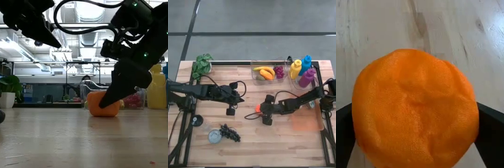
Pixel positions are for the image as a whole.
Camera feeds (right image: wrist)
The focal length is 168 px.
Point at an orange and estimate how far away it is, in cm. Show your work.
Location: (414, 111)
Edges: (352, 112), (478, 112)
Size in the image = 478 - 352 = 126 px
True size ≈ 6.3 cm
Depth = focal length × true size / size in the image = 168 × 6.3 / 126 = 8.4 cm
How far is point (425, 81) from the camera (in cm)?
8.6
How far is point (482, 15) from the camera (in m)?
0.187
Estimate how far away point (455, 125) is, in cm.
7.8
